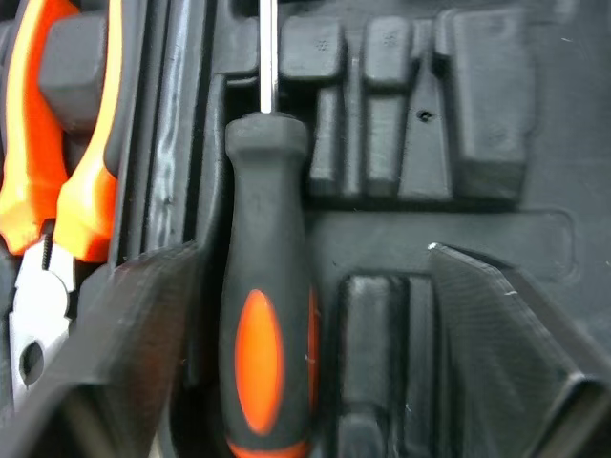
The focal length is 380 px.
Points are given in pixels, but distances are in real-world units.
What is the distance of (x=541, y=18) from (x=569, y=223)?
0.200ft

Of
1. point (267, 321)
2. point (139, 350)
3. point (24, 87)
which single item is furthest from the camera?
point (24, 87)

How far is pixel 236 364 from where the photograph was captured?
92 millimetres

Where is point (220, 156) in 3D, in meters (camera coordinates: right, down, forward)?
(-0.024, -0.020, 0.106)

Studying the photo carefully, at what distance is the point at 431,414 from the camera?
0.095 meters

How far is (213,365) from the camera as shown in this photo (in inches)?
3.84

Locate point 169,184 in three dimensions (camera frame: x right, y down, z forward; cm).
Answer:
(-3.8, -1.2, 10.6)

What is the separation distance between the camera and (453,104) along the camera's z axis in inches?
4.10

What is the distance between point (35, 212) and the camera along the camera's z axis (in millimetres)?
117

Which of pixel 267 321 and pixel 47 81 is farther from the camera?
pixel 47 81

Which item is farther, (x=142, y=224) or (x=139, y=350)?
(x=142, y=224)

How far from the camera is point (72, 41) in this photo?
0.127 meters

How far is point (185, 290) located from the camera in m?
0.087

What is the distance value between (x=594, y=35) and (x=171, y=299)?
134mm

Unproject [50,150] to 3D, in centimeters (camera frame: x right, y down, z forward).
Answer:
(-8.6, -2.6, 12.6)

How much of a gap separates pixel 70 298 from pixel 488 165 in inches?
4.92

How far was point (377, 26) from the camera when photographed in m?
0.110

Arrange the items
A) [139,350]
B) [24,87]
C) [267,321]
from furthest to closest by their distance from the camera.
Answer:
[24,87] → [267,321] → [139,350]

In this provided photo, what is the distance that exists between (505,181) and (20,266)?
0.481 feet

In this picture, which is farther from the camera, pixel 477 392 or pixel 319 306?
pixel 319 306

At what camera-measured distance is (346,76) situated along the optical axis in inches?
4.37

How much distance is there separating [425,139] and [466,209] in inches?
0.93

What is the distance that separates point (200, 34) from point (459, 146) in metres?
0.082
